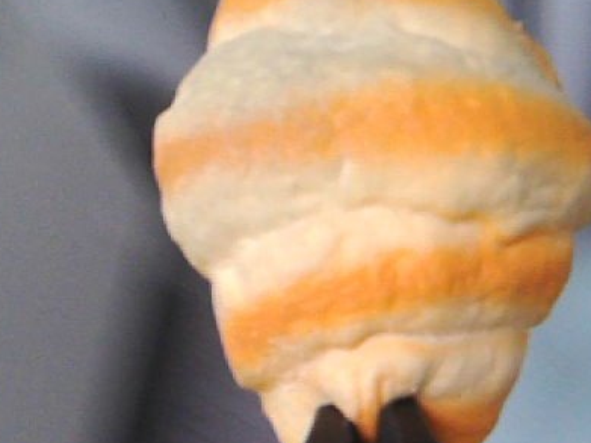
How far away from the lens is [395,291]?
10.0 cm

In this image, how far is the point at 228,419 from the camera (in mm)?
333

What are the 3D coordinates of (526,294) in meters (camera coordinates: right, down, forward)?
(0.035, 0.011, 0.109)

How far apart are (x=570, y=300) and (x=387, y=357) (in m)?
0.251

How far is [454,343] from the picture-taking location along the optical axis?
106mm

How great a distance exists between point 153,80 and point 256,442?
19.8cm

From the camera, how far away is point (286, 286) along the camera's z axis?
10.3 cm

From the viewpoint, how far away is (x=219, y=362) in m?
0.355

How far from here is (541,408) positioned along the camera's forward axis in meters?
0.305

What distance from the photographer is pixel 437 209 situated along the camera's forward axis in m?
0.101

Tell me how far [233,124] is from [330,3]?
0.024 metres

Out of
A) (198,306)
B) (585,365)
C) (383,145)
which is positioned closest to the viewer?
(383,145)

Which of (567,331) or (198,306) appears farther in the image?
(198,306)

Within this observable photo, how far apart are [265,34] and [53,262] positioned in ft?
0.582

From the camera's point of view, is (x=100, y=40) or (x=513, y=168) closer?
(x=513, y=168)

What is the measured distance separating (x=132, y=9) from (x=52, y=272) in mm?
164

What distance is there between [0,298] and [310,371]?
16.3 cm

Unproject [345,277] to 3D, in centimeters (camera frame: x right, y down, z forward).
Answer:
(0.7, 0.8, 10.0)

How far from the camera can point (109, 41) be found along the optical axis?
0.387m

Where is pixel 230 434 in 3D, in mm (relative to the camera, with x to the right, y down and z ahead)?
(-29, 94, 328)

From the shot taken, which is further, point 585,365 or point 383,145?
point 585,365

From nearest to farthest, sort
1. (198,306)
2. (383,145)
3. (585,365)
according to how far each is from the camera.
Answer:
(383,145)
(585,365)
(198,306)

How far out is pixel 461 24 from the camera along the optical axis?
0.112 metres
